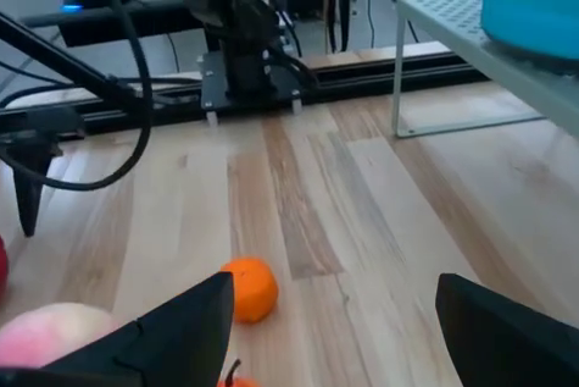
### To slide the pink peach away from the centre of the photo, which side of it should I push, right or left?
right

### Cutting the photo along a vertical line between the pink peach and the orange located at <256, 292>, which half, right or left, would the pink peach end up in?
left

